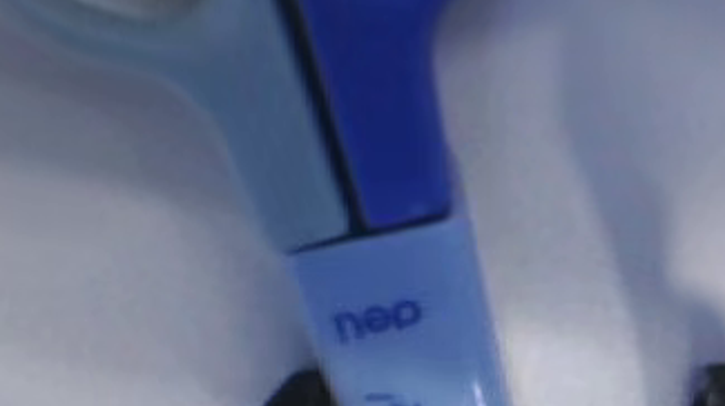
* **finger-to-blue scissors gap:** 4.5 cm
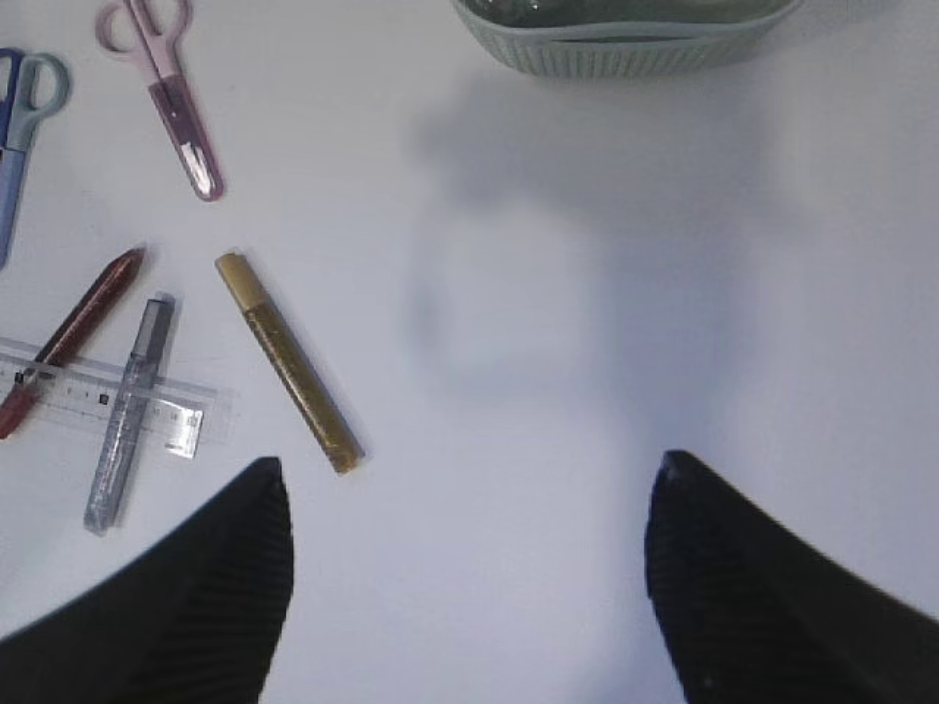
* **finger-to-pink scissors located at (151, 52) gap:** 36.3 cm
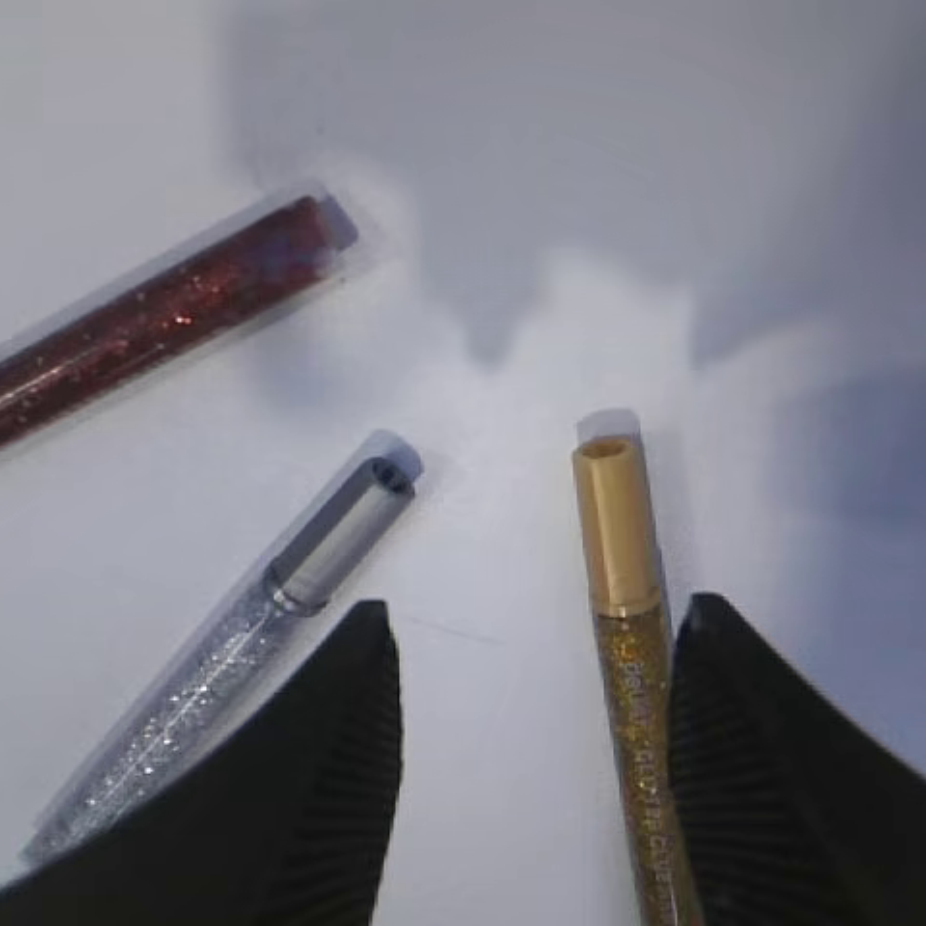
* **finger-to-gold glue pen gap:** 5.7 cm
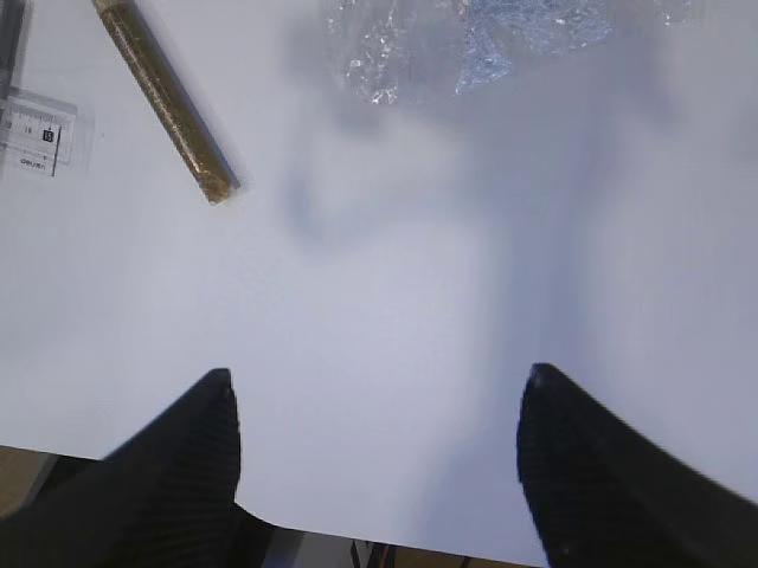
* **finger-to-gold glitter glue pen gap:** 21.6 cm
